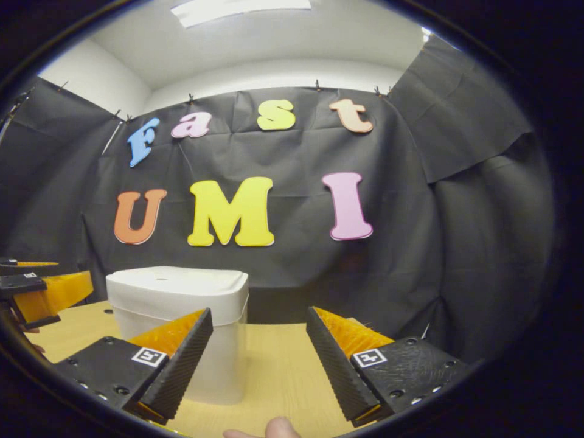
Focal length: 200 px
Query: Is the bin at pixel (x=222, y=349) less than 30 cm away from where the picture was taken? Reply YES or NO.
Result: YES.
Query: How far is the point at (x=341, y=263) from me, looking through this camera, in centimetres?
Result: Approximately 68.2 cm.
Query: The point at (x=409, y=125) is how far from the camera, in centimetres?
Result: The point at (x=409, y=125) sits about 72.4 cm away.
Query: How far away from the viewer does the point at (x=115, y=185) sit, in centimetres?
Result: It's roughly 73.6 cm from the lens.
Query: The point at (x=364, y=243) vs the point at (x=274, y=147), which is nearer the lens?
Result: The point at (x=364, y=243) sits closer.
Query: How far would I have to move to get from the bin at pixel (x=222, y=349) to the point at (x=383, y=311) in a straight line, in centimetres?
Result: It comes to 70.1 cm.
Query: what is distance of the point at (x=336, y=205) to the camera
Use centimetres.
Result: Around 71.9 cm.
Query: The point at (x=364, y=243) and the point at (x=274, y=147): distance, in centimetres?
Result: roughly 58.4 cm
